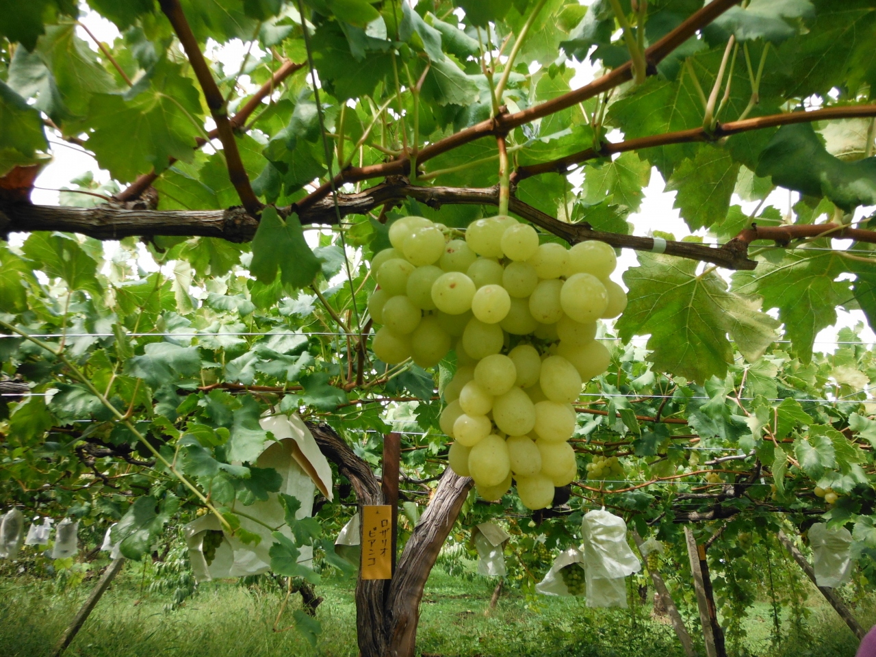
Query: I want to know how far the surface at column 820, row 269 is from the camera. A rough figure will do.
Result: 70 centimetres
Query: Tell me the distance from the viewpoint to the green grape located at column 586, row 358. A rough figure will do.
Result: 45 centimetres
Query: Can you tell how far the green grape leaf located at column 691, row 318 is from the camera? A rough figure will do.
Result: 69 centimetres
